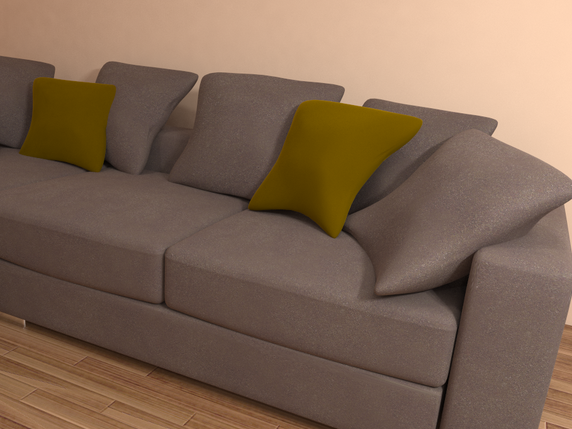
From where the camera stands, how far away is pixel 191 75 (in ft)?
9.97

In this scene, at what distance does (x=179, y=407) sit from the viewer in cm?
198

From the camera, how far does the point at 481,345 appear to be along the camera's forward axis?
1595 mm

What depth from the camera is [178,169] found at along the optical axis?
278 cm

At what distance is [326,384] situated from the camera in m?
1.83

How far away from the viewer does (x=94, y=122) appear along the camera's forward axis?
298cm

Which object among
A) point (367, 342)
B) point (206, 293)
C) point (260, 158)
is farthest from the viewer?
point (260, 158)

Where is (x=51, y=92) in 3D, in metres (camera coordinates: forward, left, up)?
(3.04, 1.28, 0.67)

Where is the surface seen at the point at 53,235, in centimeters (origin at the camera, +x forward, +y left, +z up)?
(217, 91, -8)

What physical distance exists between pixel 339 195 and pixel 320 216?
105 millimetres

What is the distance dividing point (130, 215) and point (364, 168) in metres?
0.94

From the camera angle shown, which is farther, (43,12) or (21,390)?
(43,12)

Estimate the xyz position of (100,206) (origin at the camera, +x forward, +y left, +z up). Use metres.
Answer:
(2.28, 0.76, 0.03)

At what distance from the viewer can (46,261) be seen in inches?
87.3

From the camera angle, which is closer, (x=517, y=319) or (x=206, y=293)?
(x=517, y=319)

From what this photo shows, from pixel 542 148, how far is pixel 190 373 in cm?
196

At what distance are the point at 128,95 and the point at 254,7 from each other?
86cm

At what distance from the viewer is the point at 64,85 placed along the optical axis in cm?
308

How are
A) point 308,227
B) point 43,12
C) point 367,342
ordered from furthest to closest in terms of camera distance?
point 43,12, point 308,227, point 367,342

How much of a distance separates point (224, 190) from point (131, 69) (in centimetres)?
107

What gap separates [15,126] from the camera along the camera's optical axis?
3219 millimetres

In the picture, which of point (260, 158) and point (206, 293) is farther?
point (260, 158)

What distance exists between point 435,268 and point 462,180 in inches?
11.9
